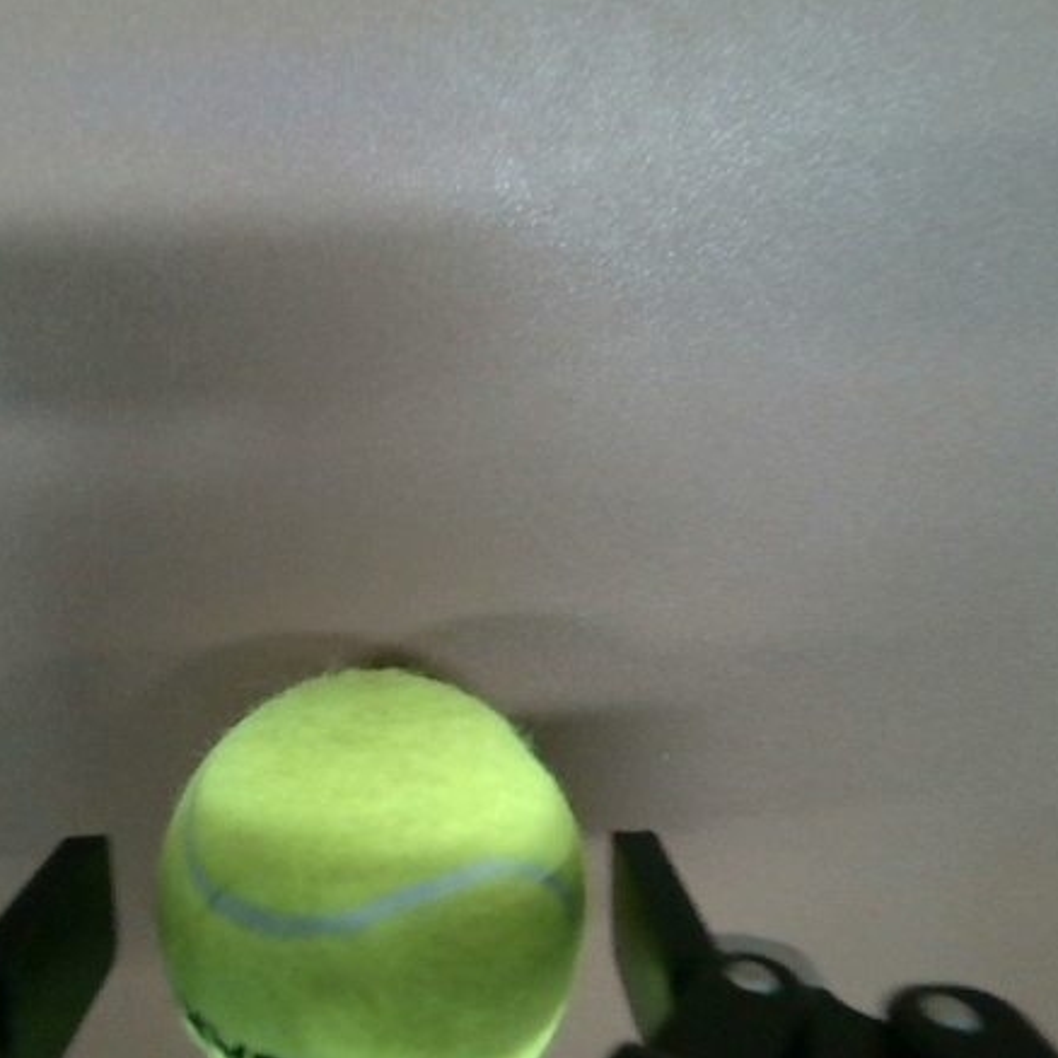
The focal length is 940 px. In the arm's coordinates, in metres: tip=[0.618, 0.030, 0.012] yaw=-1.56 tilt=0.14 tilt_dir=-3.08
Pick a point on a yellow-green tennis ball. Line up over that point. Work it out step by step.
Yellow-green tennis ball: at (370, 880)
Spot straight below the gripper: (361, 860)
Offset right in the image ≈ 0.003 m
Offset up in the image ≈ 0.025 m, after correcting for the viewing angle (in raw pixels, the point is below the landing spot)
Image right, in the arm's axes = (cos(yaw), sin(yaw)) = (cos(-1.56), sin(-1.56)) = (0.011, -1.000)
Image up, in the arm's axes = (-sin(yaw), cos(yaw)) = (1.000, 0.011)
Move = offset right × image right + offset up × image up = 0.003 × (0.011, -1.000) + 0.025 × (1.000, 0.011) = (0.025, -0.003) m
Target = tip + move = (0.618, 0.030) + (0.025, -0.003) = (0.643, 0.027) m
Distance to move = √(0.025² + (-0.003)²) = 0.025 m
Lined up before the move (within 0.02 m)? 0.025 ≥ 0.02, so no
